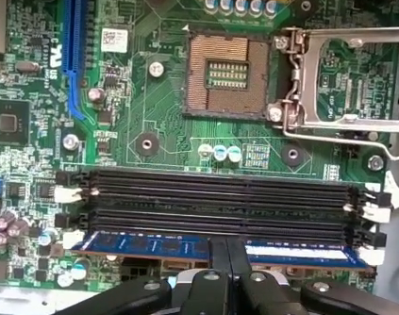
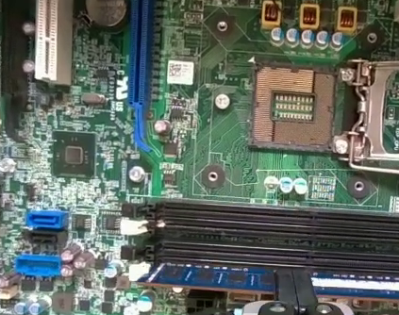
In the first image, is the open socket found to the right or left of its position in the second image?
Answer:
left
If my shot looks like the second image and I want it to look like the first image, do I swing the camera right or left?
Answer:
right
